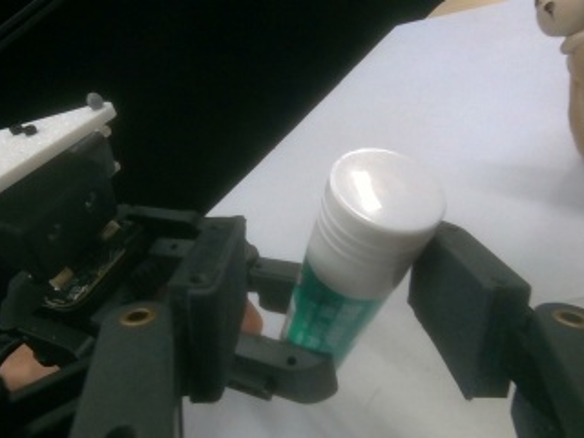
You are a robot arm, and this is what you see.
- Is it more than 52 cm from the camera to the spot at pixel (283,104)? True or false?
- True
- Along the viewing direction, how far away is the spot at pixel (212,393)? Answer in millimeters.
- 74 mm
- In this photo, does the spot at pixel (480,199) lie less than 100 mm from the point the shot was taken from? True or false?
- False
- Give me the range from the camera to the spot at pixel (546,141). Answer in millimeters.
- 248 mm
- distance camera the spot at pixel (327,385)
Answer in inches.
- 4.9 in
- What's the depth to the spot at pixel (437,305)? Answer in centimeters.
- 8.5 cm
